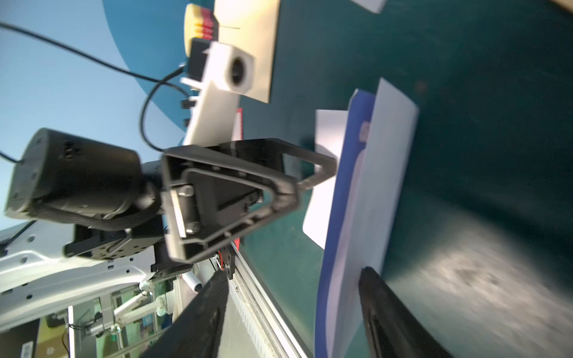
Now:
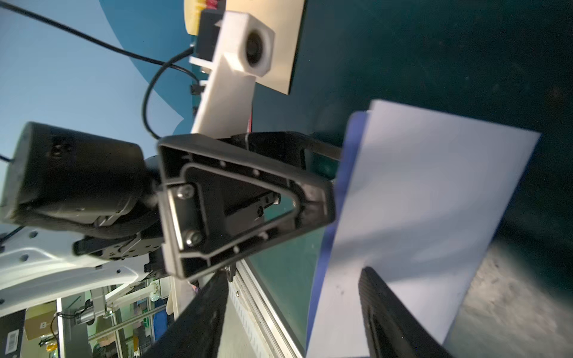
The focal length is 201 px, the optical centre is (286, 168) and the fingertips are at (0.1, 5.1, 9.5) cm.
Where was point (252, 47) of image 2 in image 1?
[237, 69]
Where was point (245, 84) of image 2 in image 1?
[230, 101]
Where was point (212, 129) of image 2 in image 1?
[202, 138]
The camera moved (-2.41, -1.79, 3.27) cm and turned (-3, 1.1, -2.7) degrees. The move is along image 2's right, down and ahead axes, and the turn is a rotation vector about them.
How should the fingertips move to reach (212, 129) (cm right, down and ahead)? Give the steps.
Same point in image 1: (202, 138)
Lens distortion: small
With the camera's turn undone = (202, 138) rotated by (3, -1.1, 2.7) degrees = (198, 123)
Parallax in x = 198 − 212 = -14 px
Pixels from centre = 198 − 286 = -88 px
Depth = (focal length × move right − pixels from centre × move ahead) / parallax = (201 × (-2.41) − (-88) × 3.27) / (-14) = (-484.41 − (-287.76)) / (-14) = -196.65 / (-14) = 14.0 cm
Right of the camera = (x − centre x) × depth / focal length = (212 − 286) × 14.0 / 201 = -5.2 cm
Down from the camera = (y − centre y) × depth / focal length = (129 − 168) × 14.0 / 201 = -2.7 cm
Offset = (right, down, depth) − fingertips = (-5.2, -2.7, 14.0) − (0.1, 5.1, 9.5) = (-5.3, -7.8, 4.5) cm
Between the fingers? no
